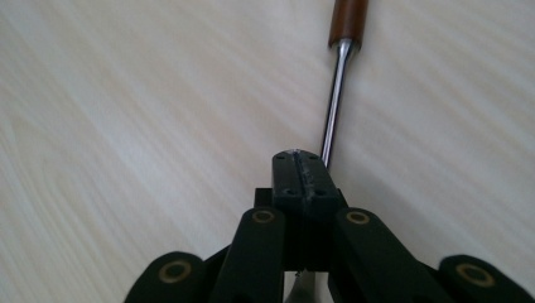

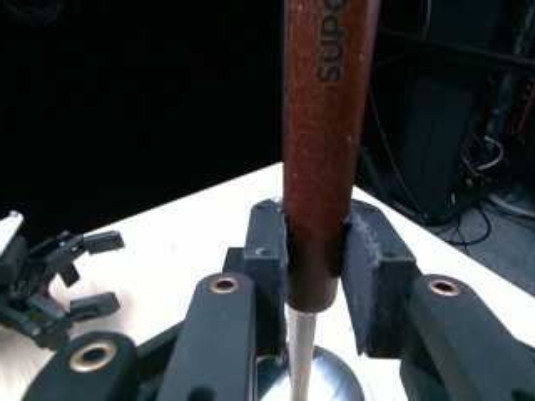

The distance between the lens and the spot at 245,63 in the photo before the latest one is 15.9 cm.
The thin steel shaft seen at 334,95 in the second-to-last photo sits 14.3 cm from the camera.
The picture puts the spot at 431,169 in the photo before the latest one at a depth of 13.3 cm.
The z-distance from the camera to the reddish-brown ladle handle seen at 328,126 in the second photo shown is 7.5 cm.
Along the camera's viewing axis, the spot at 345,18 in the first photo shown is 14.0 cm out.
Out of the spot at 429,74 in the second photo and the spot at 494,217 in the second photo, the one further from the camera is the spot at 494,217 in the second photo.
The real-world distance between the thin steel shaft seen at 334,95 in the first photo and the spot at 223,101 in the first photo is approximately 6.2 cm.
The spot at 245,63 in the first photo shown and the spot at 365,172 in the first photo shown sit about 9.0 cm from each other.
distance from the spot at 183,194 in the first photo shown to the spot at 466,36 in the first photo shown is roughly 17.2 cm
